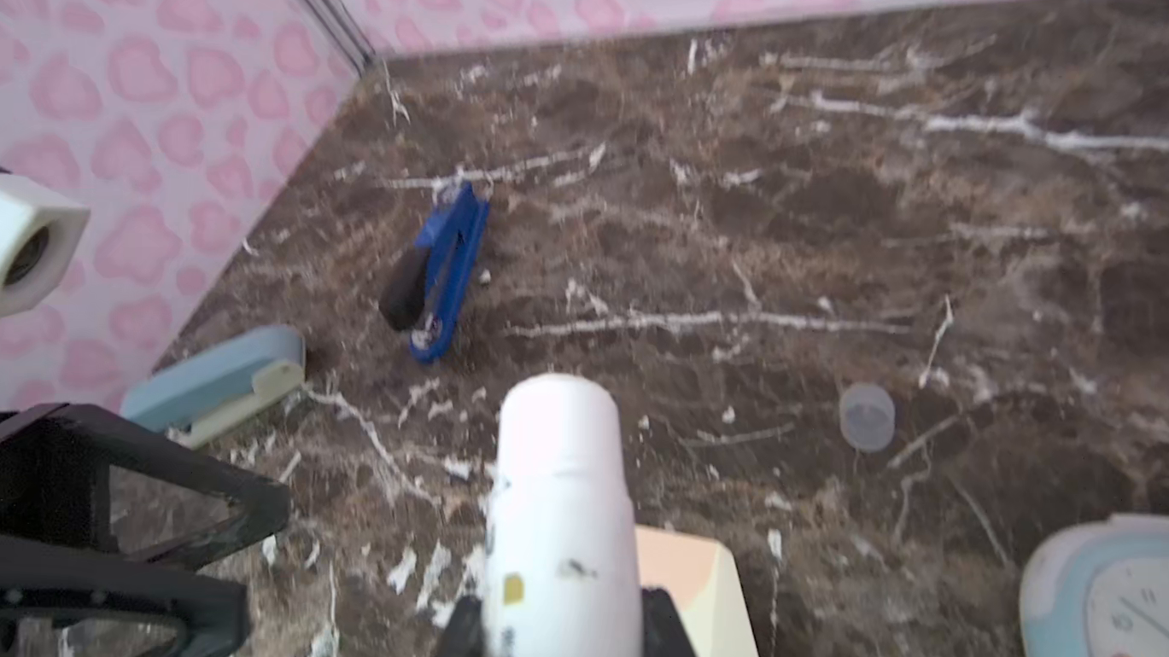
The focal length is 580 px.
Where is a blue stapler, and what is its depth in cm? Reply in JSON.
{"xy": [426, 290], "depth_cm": 44.8}
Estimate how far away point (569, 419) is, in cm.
9.9
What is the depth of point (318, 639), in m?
0.372
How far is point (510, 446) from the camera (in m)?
0.100
